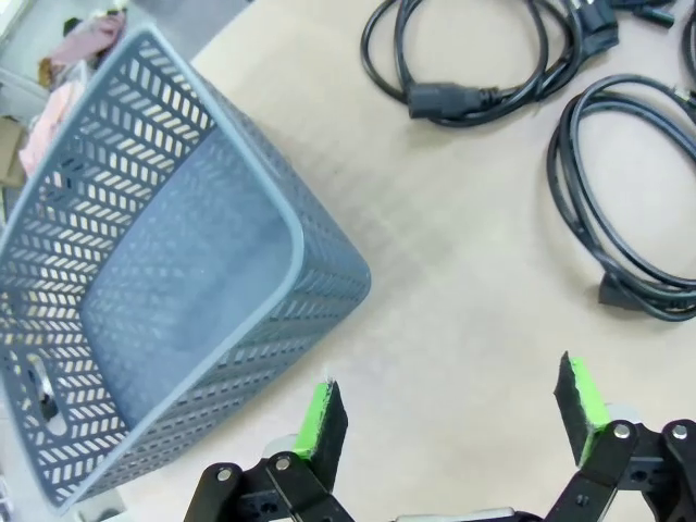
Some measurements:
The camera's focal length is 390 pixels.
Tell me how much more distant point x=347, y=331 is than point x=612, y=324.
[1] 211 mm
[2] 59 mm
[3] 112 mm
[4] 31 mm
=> 2
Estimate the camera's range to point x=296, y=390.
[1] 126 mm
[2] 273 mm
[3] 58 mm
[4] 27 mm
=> 2
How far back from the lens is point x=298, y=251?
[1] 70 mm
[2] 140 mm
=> 2
